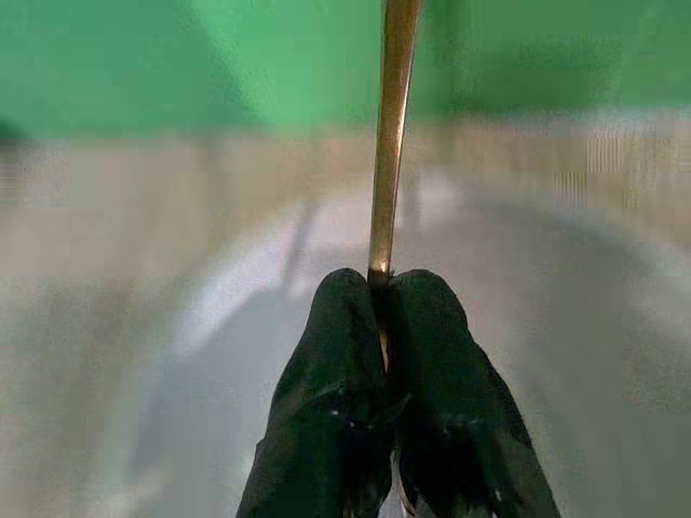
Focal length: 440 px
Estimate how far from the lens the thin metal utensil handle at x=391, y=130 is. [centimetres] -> around 8.0 cm
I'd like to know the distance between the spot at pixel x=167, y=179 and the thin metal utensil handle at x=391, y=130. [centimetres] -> around 19.5 cm
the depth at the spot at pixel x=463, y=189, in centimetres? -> around 18.5 cm
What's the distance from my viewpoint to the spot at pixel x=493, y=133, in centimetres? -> around 18.9 cm
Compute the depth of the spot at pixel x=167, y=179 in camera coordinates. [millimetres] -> around 242 mm
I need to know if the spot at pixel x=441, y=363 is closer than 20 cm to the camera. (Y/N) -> Y
